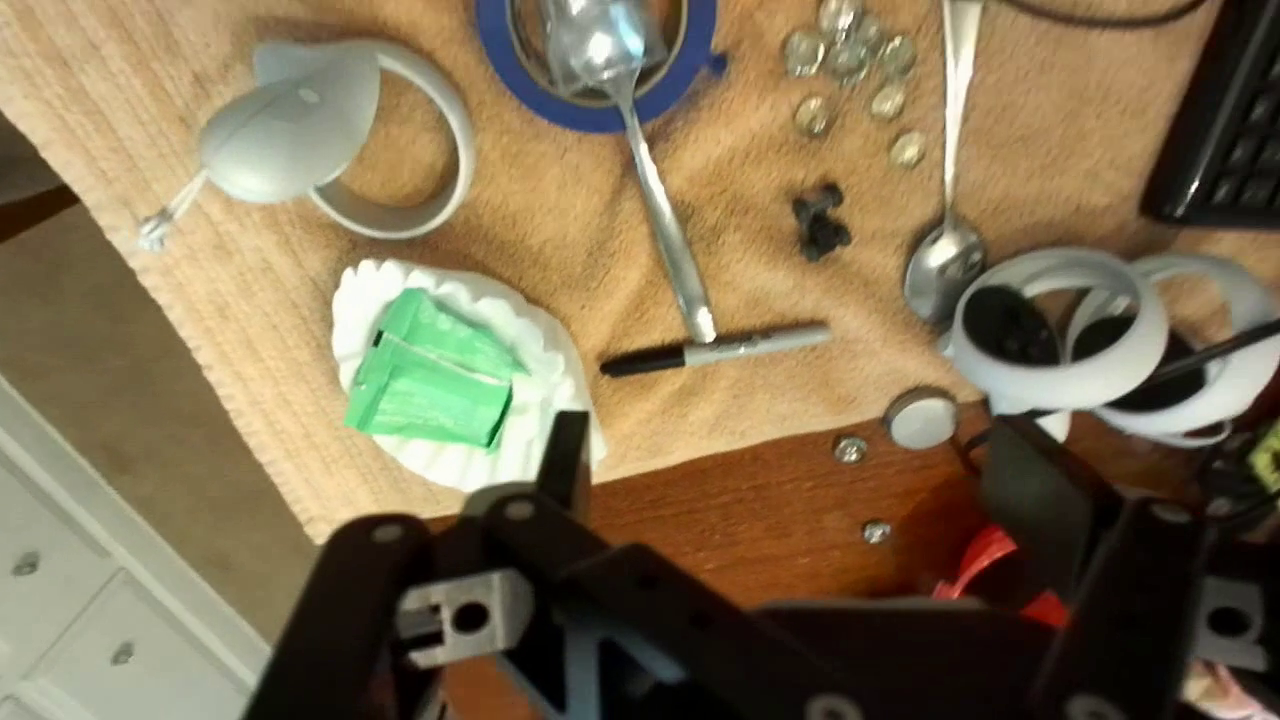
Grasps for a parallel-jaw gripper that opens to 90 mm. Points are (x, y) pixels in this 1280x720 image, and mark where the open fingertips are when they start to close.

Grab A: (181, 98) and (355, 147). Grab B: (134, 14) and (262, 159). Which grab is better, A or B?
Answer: A

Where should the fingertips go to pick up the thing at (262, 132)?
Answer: [[198, 83], [320, 216]]

